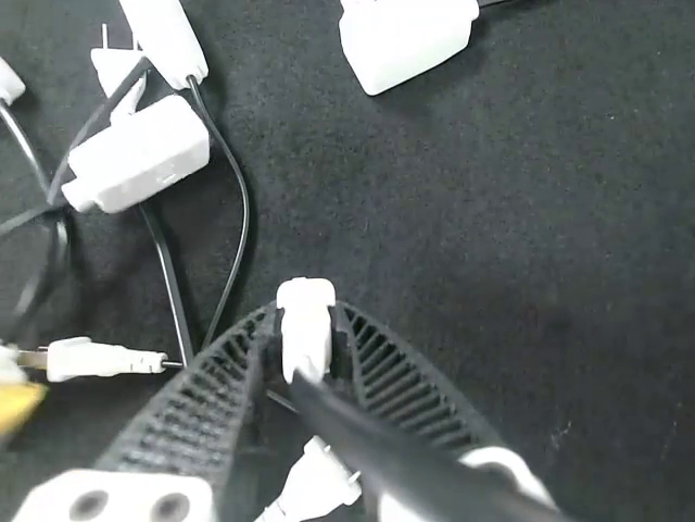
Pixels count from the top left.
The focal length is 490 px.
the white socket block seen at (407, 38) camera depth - 193 mm
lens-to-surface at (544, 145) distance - 195 mm
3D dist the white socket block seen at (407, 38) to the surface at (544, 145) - 68 mm
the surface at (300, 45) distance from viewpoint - 224 mm
